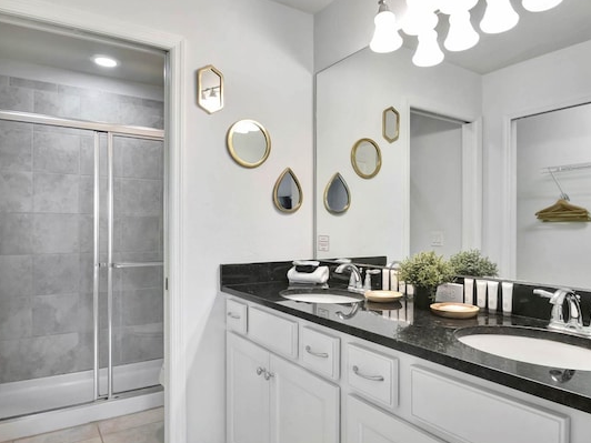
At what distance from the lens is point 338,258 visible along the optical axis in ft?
8.02

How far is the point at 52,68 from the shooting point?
9.34ft

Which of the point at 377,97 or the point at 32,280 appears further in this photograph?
the point at 32,280

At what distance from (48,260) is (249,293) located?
6.25 feet

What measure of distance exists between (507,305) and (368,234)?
885 mm

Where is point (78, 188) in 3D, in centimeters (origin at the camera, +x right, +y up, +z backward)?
(-155, 24, -315)

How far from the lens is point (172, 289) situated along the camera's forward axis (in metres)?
2.15

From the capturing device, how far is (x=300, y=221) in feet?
8.31

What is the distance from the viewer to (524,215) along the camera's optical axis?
1.53 meters

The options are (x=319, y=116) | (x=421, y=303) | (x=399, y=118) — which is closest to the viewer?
(x=421, y=303)

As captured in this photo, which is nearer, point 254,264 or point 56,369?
point 254,264

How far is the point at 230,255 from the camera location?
90.3 inches

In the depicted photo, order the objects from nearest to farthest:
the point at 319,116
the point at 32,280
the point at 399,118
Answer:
the point at 399,118
the point at 319,116
the point at 32,280

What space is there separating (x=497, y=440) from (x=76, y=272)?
3.03 meters

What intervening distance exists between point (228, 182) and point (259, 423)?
3.82 feet

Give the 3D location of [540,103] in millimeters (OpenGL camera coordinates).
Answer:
(856, 411, -1473)

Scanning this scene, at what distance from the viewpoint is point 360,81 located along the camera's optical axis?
2307 millimetres

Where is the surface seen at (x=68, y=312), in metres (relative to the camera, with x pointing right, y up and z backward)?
(-1.62, -0.65, -3.17)

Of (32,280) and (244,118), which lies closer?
(244,118)

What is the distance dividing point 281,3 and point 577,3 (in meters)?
1.58

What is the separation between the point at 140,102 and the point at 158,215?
2.71 feet

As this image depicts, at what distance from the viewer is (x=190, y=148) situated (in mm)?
2177

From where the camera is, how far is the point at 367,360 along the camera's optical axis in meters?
1.26
